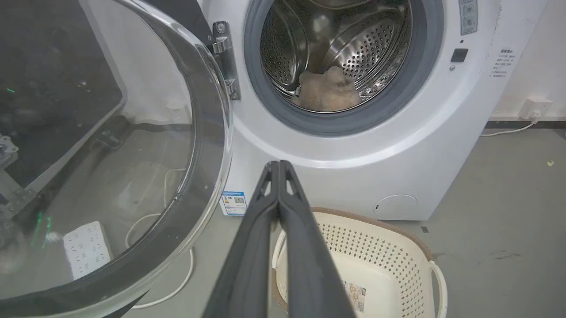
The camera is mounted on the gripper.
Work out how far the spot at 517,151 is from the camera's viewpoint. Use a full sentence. The distance between the lens and the spot at 517,151 is 851 mm.
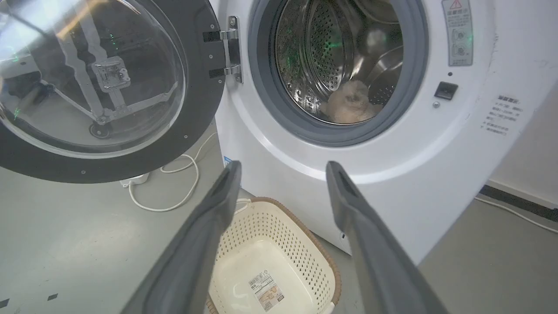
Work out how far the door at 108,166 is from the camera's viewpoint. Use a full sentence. The distance between the lens and the door at 108,166 is 434 mm.
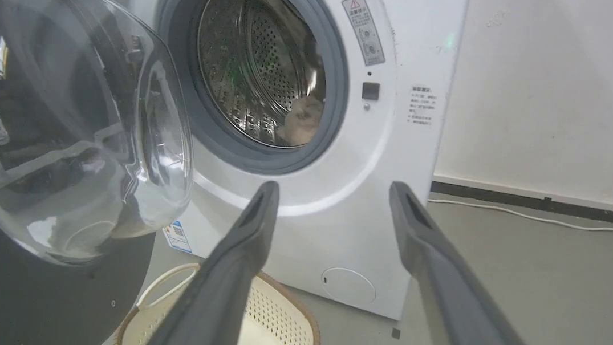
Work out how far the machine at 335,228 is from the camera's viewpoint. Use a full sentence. The distance between the lens and the machine at 335,228 is 487 mm.
